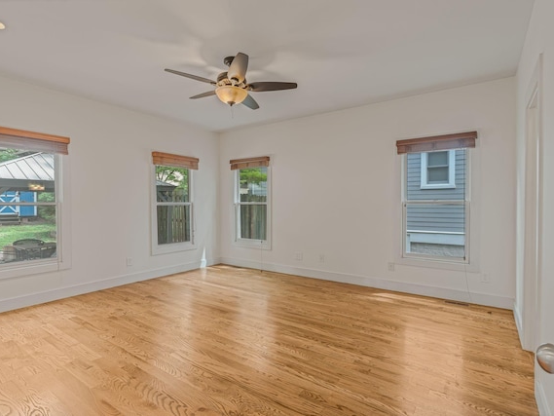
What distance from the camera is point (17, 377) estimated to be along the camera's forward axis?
222 centimetres

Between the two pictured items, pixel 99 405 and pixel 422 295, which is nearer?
pixel 99 405

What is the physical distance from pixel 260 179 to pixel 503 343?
4.31m

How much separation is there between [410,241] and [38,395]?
4340 millimetres

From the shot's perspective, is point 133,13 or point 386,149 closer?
point 133,13

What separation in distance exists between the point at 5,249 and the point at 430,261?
5.36 metres

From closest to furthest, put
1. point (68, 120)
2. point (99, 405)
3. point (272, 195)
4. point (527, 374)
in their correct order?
point (99, 405) → point (527, 374) → point (68, 120) → point (272, 195)

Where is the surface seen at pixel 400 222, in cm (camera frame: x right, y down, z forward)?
(175, 21, 454)

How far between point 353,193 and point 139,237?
3495 mm

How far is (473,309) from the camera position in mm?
3790

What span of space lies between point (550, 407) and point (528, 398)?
512 mm

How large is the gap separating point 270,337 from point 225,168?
4181mm

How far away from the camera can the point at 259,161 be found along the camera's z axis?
587cm

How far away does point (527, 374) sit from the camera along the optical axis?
7.69 ft

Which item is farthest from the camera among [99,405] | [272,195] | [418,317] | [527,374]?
[272,195]

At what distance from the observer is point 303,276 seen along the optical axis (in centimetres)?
544

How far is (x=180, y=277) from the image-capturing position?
536 centimetres

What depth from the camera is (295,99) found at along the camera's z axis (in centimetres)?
449

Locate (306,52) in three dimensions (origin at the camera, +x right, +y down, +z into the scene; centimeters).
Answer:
(28, -153, 311)

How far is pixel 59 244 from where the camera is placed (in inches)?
161

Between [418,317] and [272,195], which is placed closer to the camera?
[418,317]

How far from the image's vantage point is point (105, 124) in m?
4.58

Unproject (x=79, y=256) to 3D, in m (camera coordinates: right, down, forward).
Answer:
(-2.74, 0.67, 4.29)
